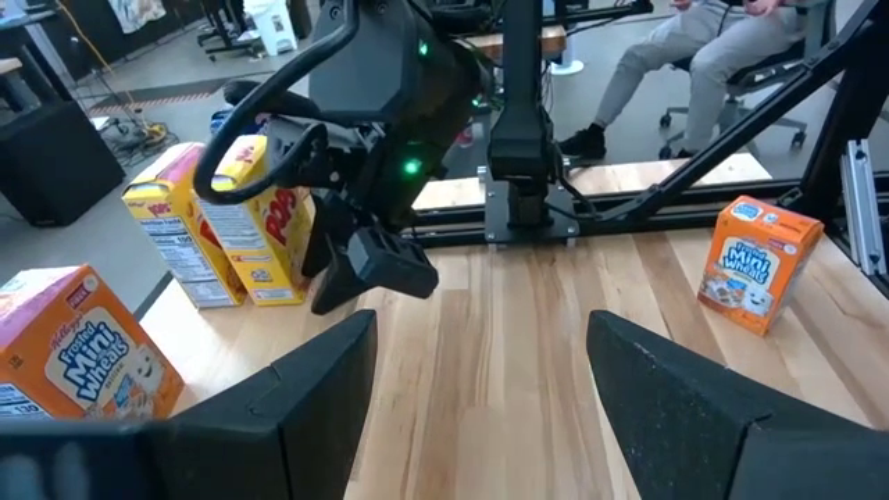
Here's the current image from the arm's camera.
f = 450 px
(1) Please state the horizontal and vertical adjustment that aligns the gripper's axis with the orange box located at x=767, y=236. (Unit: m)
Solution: Right: 0.281 meters; down: 0.068 meters.
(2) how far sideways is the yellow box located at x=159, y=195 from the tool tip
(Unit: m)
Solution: Left: 0.219 meters.
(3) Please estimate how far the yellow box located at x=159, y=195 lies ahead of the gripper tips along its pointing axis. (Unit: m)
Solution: 0.219 meters.
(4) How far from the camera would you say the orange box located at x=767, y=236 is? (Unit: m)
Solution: 0.407 meters.
